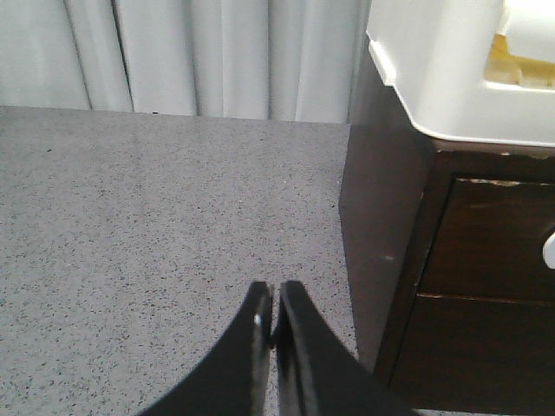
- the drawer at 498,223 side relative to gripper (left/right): right
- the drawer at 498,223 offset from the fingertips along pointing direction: 10.3 cm
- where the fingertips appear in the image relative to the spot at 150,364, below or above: above
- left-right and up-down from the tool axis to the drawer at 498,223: right: 11.5 cm / down: 2.1 cm
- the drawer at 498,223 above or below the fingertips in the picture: above
